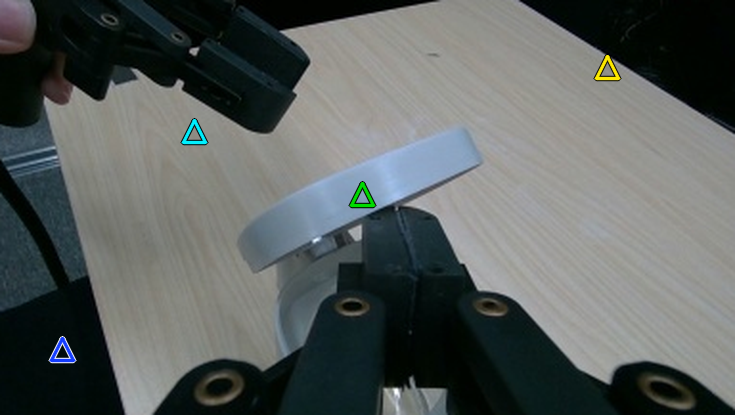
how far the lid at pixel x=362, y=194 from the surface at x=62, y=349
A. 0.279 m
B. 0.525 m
A. 0.279 m
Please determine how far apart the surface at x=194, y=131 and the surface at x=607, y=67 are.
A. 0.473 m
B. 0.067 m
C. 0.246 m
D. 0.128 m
A. 0.473 m
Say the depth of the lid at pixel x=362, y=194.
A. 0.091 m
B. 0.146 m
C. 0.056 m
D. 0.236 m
A. 0.091 m
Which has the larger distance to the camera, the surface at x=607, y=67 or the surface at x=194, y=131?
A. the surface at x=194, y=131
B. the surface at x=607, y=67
B. the surface at x=607, y=67
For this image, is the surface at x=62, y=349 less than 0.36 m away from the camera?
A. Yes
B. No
A. Yes
